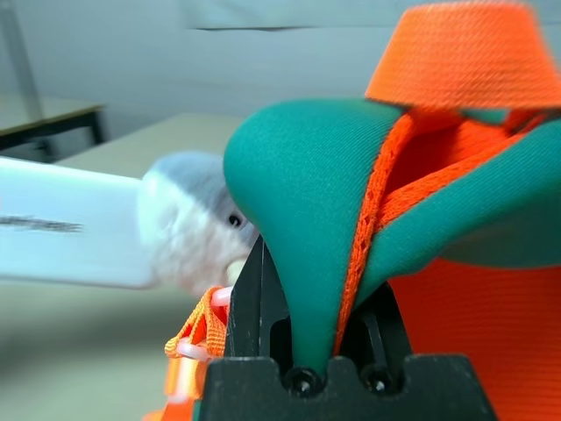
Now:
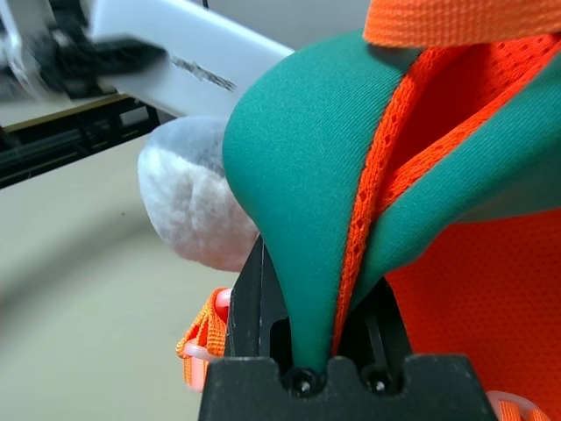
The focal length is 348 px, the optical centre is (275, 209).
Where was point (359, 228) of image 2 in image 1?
moved
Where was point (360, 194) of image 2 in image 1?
moved
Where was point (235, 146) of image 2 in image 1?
moved
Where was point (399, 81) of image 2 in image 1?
moved
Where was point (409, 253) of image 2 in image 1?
on the gripper
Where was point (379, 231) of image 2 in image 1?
moved
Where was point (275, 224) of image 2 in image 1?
moved
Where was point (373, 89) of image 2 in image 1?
moved
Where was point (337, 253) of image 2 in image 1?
moved
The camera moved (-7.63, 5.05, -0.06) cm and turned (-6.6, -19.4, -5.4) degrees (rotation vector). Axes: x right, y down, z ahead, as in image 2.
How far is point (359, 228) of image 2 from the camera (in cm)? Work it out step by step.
Same point in image 1: it moved, so can't triangulate
Depth ~ 6.8 cm
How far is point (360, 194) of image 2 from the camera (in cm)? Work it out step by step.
Same point in image 1: it moved, so can't triangulate
Depth ~ 6.7 cm
